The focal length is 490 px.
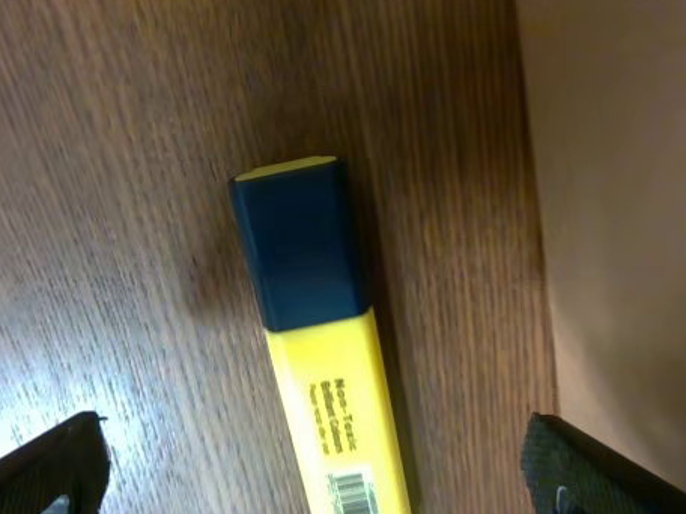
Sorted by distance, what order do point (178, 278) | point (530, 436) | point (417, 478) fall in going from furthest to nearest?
point (417, 478) > point (178, 278) > point (530, 436)

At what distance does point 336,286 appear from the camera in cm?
10.2

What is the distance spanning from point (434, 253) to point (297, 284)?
0.038 meters

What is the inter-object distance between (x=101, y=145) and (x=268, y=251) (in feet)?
0.153

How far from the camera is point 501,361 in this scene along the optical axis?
0.431ft

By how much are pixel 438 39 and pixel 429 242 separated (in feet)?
0.152

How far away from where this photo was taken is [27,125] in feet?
0.341

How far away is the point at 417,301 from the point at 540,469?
0.047 m

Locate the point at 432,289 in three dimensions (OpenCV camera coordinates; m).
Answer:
(0.022, 0.008, 0.124)

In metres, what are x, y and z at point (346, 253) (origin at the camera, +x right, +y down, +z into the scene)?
(0.001, -0.001, 0.101)

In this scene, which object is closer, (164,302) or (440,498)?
(164,302)

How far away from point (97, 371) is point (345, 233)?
0.244 feet

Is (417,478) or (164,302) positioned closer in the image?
(164,302)

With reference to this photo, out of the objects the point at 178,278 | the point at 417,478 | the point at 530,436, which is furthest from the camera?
the point at 417,478

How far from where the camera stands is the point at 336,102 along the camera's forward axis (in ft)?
0.360

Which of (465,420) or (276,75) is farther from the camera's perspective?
(465,420)

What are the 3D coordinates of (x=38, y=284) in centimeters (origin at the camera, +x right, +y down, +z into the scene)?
(-7.3, 0.7, 11.3)

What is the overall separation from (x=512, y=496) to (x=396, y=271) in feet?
0.257

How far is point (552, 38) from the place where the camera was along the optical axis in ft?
0.329

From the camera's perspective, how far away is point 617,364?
0.104 m

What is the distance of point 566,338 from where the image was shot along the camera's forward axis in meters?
0.126

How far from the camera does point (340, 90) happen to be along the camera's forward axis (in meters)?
0.109

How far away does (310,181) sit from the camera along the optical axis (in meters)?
0.096
